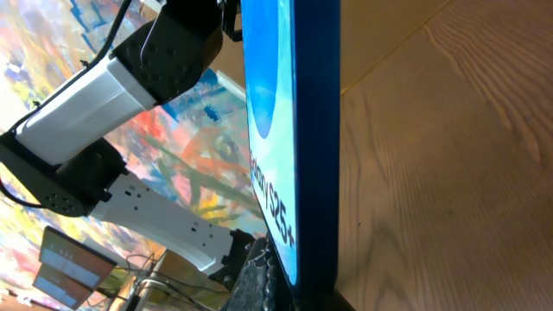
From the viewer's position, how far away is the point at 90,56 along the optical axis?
3.019 ft

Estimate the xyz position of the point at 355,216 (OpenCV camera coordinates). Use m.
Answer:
(0.146, 0.111, 0.501)

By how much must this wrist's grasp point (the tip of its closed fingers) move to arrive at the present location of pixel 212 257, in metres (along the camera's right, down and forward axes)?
(-0.089, 0.116, 0.316)

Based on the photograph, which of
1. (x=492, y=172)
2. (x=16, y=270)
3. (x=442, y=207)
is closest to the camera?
(x=492, y=172)

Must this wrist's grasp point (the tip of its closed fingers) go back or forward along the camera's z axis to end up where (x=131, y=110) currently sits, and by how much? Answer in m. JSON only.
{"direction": "forward", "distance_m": 0.157}

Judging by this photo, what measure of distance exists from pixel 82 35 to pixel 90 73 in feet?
2.75

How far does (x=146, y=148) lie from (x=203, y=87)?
42.6cm

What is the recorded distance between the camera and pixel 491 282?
11.12 inches

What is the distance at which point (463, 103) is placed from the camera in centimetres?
44.6

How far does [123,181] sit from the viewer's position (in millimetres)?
376

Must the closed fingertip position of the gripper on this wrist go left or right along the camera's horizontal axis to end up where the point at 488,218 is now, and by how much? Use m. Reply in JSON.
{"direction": "right", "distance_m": 0.246}

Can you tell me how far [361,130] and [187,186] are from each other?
0.90 metres

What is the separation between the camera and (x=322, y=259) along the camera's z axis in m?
0.06

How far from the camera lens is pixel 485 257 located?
0.30 metres

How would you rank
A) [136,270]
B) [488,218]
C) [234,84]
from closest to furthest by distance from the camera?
1. [488,218]
2. [234,84]
3. [136,270]

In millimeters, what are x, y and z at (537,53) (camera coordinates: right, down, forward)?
(367, -140, 389)

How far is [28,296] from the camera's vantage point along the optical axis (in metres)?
2.76

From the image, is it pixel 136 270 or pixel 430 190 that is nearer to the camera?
pixel 430 190

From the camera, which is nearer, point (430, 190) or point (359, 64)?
point (430, 190)

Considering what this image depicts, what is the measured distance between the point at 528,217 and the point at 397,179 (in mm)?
191

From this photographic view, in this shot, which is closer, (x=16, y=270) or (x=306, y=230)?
(x=306, y=230)

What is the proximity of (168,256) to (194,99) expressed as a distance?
93.2 cm

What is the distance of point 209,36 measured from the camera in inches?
8.59

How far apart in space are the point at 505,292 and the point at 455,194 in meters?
0.13

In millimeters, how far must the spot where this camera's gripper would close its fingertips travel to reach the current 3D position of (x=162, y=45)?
182

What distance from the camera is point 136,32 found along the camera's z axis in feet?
0.70

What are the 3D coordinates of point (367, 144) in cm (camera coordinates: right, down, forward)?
(19.9, -2.0, 59.6)
